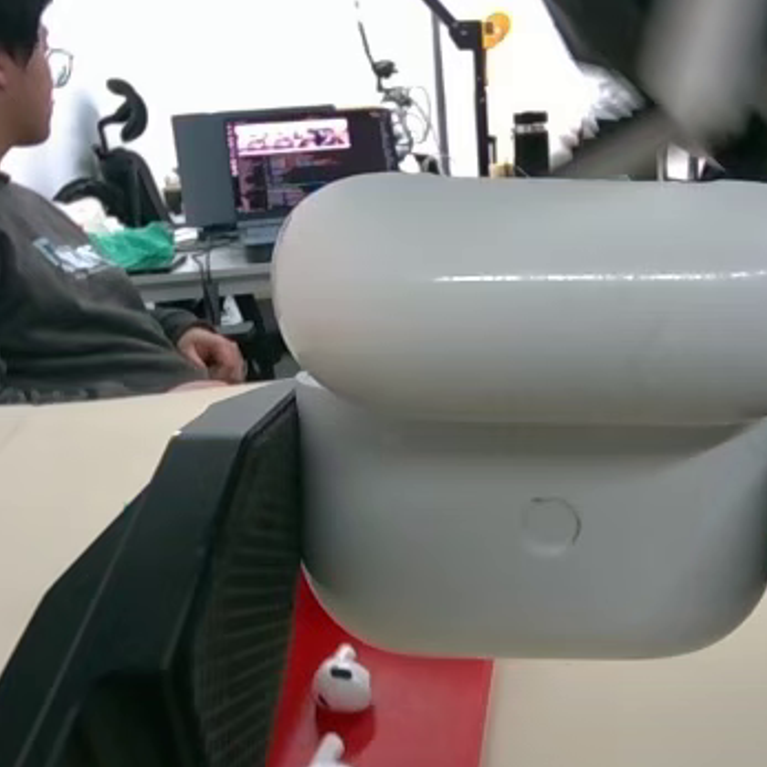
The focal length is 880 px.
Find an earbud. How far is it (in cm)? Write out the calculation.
Location: (341, 681)
Endpoints: (341, 648), (341, 712)
Apparent span = 712 - 648 = 64 px
Real span: about 2.2 cm
Depth = focal length * real span / apparent span = 880 * 2.2 / 64 = 30.3 cm
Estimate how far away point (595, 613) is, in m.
0.089
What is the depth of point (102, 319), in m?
0.991
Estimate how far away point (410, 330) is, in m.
0.075
